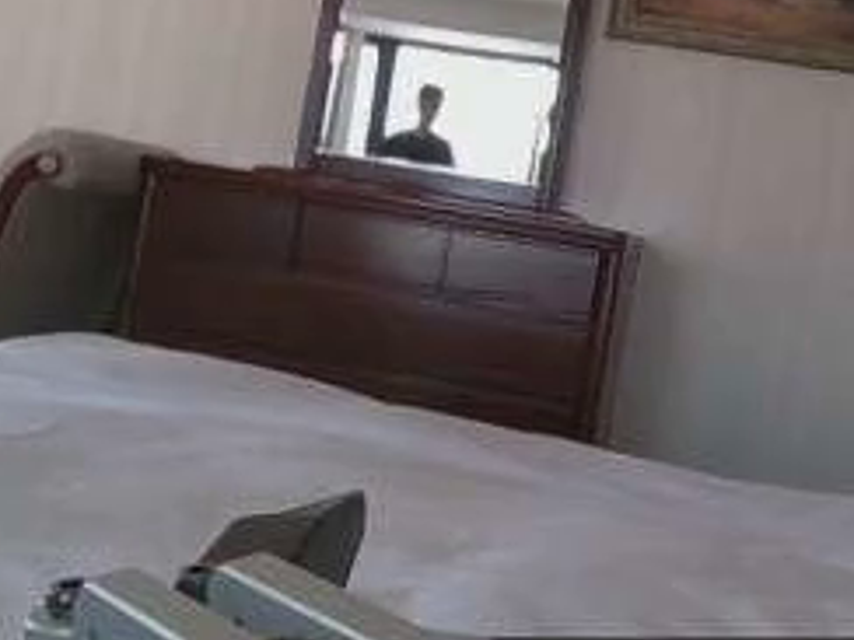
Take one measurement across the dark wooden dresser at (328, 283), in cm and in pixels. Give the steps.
Physical span ≈ 112.8 cm
Opposite edges: (137, 249), (613, 335)
Span in pixels = √((613 − 137)² + (335 − 249)²) = 484 px
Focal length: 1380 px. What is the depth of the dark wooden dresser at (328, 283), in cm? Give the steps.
Distance from the camera = focal length × physical span ÷ span in pixels = 1380 × 112.8 ÷ 484 = 321.6 cm
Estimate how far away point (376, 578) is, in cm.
85.2
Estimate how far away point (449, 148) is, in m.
3.595
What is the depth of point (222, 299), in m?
3.166
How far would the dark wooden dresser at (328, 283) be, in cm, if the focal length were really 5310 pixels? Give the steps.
Distance from the camera = focal length × physical span ÷ span in pixels = 5310 × 112.8 ÷ 484 = 1237.5 cm
